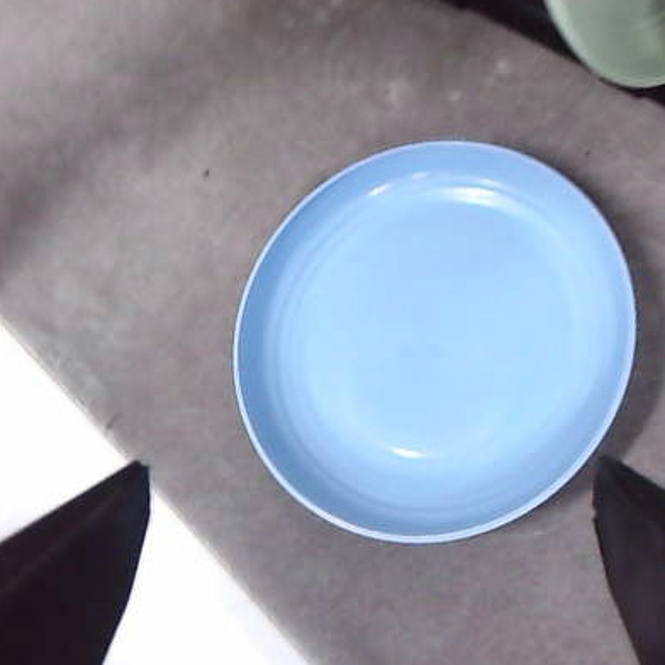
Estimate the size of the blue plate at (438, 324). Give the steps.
Actual span ≈ 19.5 cm
Edges: (234, 342), (633, 342)
Apparent span = 633 − 234 = 399 px
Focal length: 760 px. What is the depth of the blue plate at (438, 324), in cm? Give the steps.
Depth = focal length × actual span / apparent span = 760 × 19.5 / 399 = 37.1 cm
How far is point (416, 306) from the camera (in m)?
0.392
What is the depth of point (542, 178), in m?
0.373
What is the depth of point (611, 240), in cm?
34.9
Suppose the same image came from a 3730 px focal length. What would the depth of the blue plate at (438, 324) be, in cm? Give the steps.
Depth = focal length × actual span / apparent span = 3730 × 19.5 / 399 = 182.3 cm
